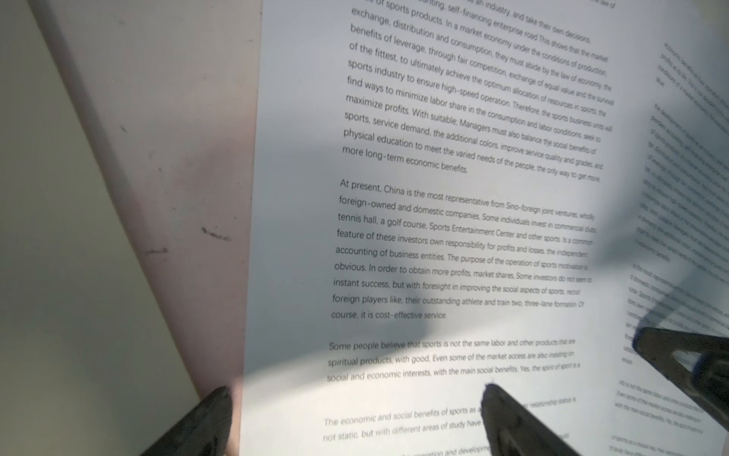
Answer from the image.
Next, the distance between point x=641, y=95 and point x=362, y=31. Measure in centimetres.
16.2 cm
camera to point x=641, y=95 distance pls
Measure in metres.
0.142 m
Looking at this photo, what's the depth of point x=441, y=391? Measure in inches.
4.8 in
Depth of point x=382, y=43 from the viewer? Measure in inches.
4.1 in
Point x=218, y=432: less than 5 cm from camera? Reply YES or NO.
NO
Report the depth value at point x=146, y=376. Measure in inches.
3.6 in
